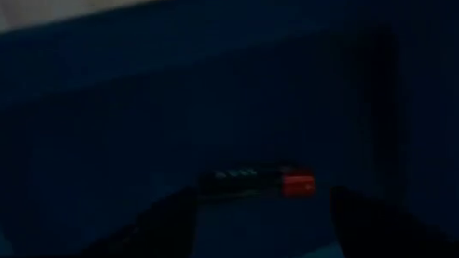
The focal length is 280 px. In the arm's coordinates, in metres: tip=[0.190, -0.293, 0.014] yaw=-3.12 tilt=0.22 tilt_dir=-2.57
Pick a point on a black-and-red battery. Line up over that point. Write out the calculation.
Black-and-red battery: pixel (247, 181)
Going straight down, the gripper lands at: (248, 176)
Error right in the image ≈ -0.001 m
Error up in the image ≈ -0.002 m
Image right, in the arm's axes = (cos(yaw), sin(yaw)) = (cos(-3.12), sin(-3.12)) = (-1.000, -0.022)
Image up, in the arm's axes = (-sin(yaw), cos(yaw)) = (0.022, -1.000)
Move = error right * image right + error up * image up = -0.001 * (-1.000, -0.022) + (-0.002) * (0.022, -1.000) = (0.001, 0.002) m
New position = tip + move = (0.190, -0.293) + (0.001, 0.002) = (0.191, -0.291) m
Length of the move = sqrt(0.001^2 + 0.002^2) = 0.002 m
Lined up to begin with (within 0.02 m)? 0.002 < 0.02, so yes
